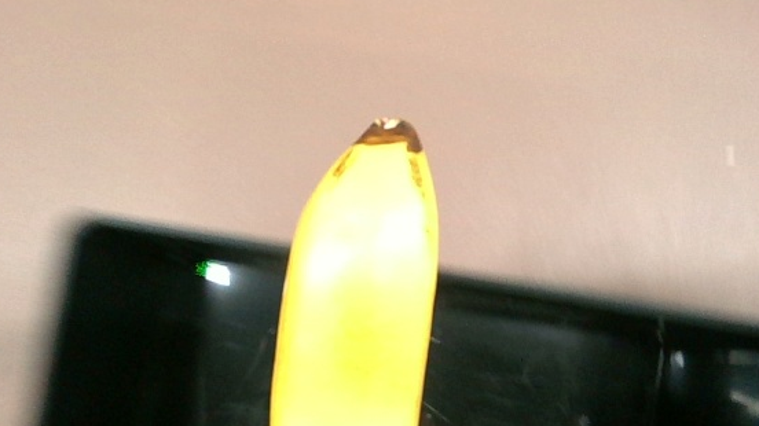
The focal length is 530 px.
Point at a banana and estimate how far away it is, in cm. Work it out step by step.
Position in the image: (360, 268)
Edges: (276, 344), (425, 360)
Span in pixels = sqrt((425 - 276)^2 + (360 - 344)^2) = 150 px
Actual span: about 3.5 cm
Distance = focal length * actual span / span in pixels = 530 * 3.5 / 150 = 12.4 cm
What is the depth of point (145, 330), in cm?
30.0
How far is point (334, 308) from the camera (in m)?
0.12
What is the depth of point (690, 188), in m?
0.32
